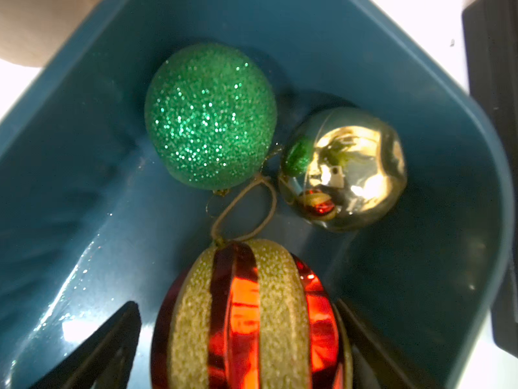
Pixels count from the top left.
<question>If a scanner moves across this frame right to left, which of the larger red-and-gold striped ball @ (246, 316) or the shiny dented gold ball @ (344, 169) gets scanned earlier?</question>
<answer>the shiny dented gold ball</answer>
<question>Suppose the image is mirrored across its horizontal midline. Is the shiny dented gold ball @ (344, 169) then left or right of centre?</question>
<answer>right</answer>
